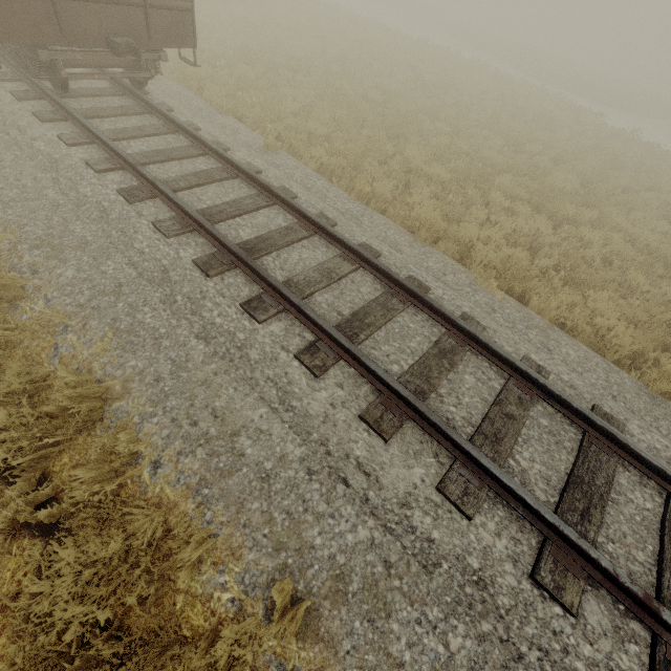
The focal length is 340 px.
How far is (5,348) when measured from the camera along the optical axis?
3.88 metres

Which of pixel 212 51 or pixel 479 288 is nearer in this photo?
pixel 479 288

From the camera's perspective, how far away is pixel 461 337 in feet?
14.9

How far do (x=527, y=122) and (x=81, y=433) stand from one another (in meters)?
20.7

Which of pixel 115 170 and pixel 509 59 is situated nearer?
pixel 115 170

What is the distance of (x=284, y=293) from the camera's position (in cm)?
414

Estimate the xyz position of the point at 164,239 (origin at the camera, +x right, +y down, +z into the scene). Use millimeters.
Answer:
(-2381, -1333, 4660)

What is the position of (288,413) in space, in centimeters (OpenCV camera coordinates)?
(-49, 81, 349)

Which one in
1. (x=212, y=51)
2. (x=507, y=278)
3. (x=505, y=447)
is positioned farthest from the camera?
(x=212, y=51)

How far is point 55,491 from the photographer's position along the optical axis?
3.12 meters

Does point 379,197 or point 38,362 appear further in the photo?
point 379,197

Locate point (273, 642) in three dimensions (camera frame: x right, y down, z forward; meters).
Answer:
(-0.47, 2.33, 2.55)

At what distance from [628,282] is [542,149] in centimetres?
817

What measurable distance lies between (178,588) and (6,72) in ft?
32.8

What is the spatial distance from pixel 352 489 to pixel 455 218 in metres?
6.78

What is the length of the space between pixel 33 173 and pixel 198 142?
2.72m

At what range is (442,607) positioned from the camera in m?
2.73

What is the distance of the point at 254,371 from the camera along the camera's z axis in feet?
12.2

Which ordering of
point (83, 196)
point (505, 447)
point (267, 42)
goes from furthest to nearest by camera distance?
point (267, 42) → point (83, 196) → point (505, 447)

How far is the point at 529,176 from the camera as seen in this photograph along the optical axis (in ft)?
35.5

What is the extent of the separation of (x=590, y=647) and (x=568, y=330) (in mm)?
4936

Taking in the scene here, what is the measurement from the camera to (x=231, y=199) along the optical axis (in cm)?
565

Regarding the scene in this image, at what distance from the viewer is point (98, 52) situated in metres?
5.99
